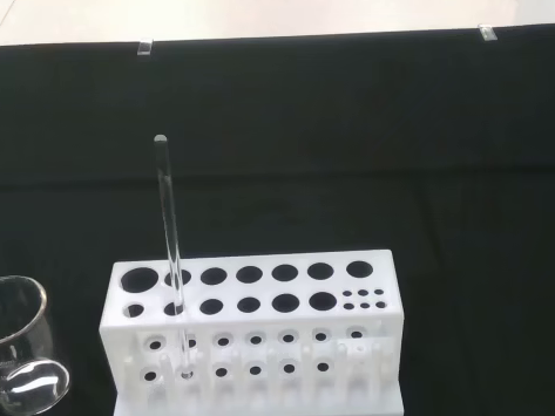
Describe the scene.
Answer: A white plastic rack with rows of round holes stands against a black cloth, with a thin clear glass rod upright in one of its holes. Part of a clear glass container is visible at the left edge. A pale surface shows along the top, where two small clear clips sit at the edge of the cloth.
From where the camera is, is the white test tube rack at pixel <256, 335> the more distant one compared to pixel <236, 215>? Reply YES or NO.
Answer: NO
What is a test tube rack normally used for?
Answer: It is used to hold test tubes upright in a laboratory.
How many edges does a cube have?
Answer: A cube has twelve edges.
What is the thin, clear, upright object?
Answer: It looks like a glass rod.
